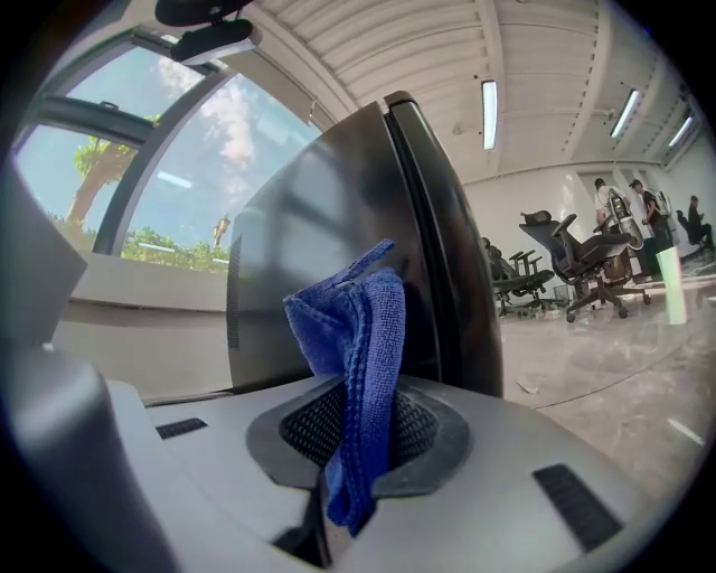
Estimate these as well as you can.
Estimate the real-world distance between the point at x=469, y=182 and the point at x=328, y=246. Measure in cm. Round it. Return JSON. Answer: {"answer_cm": 424}
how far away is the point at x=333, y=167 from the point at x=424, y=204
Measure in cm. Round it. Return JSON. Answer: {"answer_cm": 11}
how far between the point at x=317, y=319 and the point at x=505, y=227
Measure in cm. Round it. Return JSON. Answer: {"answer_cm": 382}
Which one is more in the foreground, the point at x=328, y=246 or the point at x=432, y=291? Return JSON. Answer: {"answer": "point at x=432, y=291"}
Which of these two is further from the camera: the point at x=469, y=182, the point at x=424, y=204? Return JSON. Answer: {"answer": "point at x=469, y=182"}
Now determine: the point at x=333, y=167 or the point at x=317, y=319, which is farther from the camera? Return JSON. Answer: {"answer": "point at x=333, y=167"}
